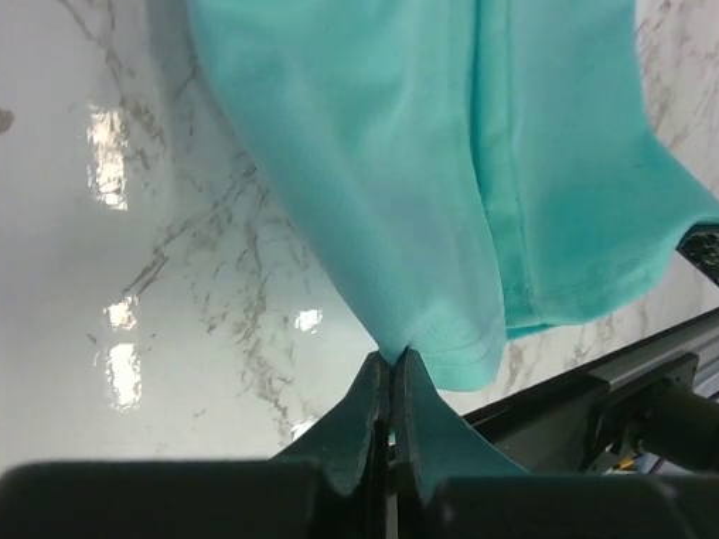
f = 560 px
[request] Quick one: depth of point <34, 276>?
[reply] 149 millimetres.
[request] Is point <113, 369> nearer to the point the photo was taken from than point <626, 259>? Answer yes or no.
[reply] Yes.
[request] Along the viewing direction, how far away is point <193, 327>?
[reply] 182 millimetres.
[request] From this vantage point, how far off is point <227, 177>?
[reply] 175 millimetres.
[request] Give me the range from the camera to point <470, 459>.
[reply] 76 millimetres.
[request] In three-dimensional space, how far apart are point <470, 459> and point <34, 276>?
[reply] 126 millimetres.
